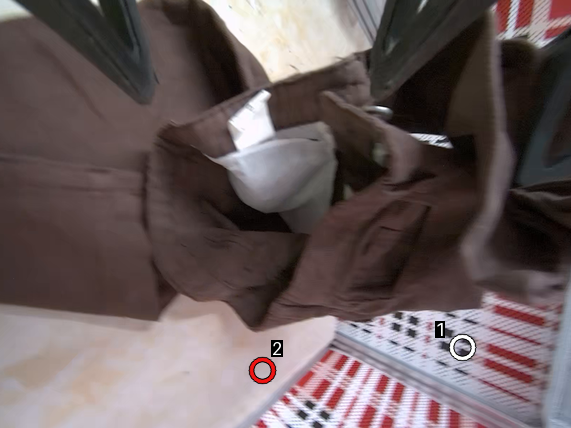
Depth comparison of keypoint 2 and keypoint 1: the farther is keypoint 1.
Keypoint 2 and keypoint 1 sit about 48 centimetres from each other.
